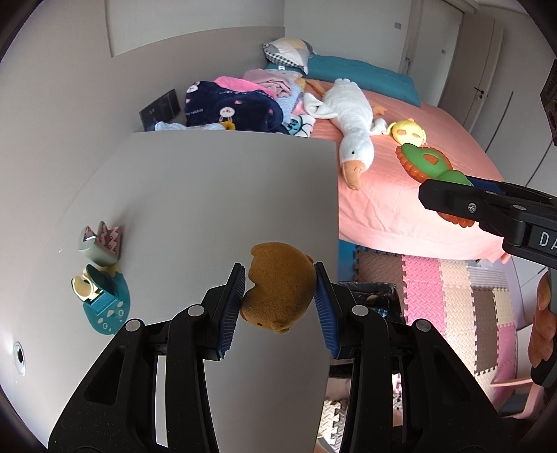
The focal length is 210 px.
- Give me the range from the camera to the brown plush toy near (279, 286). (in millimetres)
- 95 millimetres
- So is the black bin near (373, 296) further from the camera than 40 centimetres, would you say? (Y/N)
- Y
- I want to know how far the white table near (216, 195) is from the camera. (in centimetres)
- 28.7 centimetres
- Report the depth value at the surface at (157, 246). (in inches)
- 9.2 inches
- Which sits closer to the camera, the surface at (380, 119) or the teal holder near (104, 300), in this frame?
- The teal holder near (104, 300)
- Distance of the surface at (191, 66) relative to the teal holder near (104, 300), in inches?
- 29.8 inches
